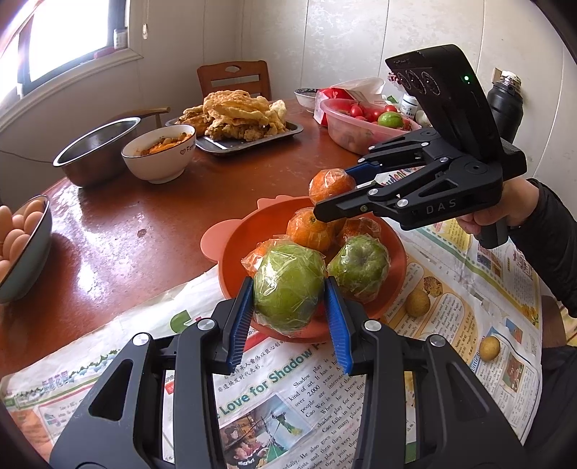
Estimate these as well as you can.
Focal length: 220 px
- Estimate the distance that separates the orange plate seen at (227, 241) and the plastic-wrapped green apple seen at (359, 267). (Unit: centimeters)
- around 10.0 centimeters
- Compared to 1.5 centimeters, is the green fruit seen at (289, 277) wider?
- yep
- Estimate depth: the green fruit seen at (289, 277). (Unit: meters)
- around 0.102 meters
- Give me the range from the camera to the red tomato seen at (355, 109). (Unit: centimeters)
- around 40.5 centimeters
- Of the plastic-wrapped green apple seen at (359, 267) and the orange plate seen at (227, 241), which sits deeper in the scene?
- the orange plate
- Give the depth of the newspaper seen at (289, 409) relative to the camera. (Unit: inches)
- around 4.1 inches
